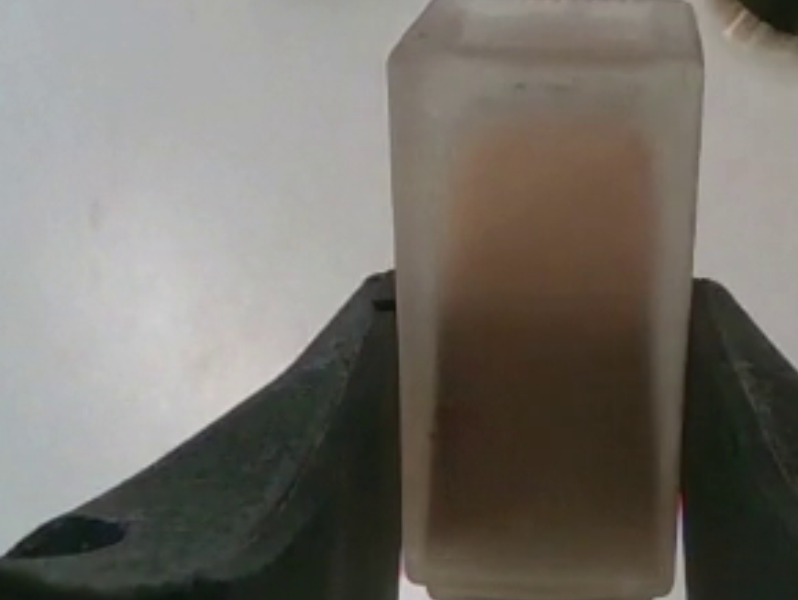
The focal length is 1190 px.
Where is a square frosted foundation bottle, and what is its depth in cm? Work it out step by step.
Location: (546, 287)
Opposite edges: (398, 296), (689, 310)
Apparent size = √((689 − 398)² + (310 − 296)²) = 291 px
Real size ≈ 3.1 cm
Depth = focal length × real size / apparent size = 1190 × 3.1 / 291 = 12.7 cm
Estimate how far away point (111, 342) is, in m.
0.341
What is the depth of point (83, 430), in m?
0.341
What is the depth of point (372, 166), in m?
0.333
